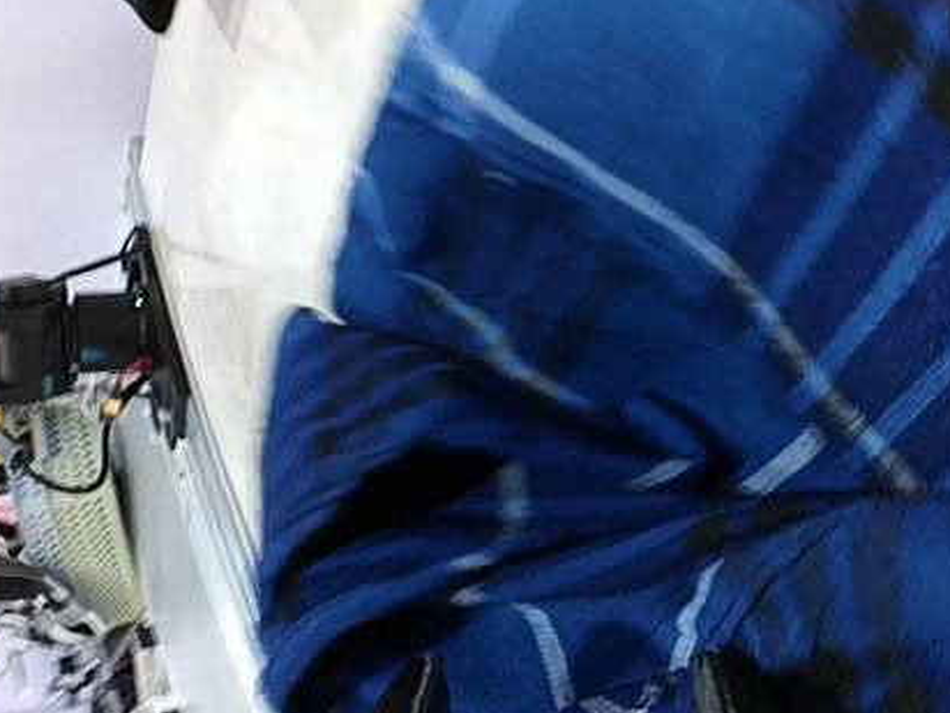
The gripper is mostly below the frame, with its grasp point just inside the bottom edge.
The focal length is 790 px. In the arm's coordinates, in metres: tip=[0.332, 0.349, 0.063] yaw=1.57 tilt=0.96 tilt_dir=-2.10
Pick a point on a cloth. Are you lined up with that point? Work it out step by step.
Cloth: at (637, 444)
Where the gripper would land if lowered vertically: (682, 643)
Gap right in the image ≈ -0.023 m
Gap up in the image ≈ 0.026 m
Image right, in the arm's axes = (cos(yaw), sin(yaw)) = (cos(1.57), sin(1.57)) = (0.001, 1.000)
Image up, in the arm's axes = (-sin(yaw), cos(yaw)) = (-1.000, 0.001)
Move = gap right · image right + gap up · image up = -0.023 · (0.001, 1.000) + 0.026 · (-1.000, 0.001) = (-0.026, -0.023) m
New position = tip + move = (0.332, 0.349) + (-0.026, -0.023) = (0.306, 0.326) m
Length of the move = √((-0.026)² + (-0.023)²) = 0.035 m
Lined up (within 0.02 m)? 0.035 ≥ 0.02, so no
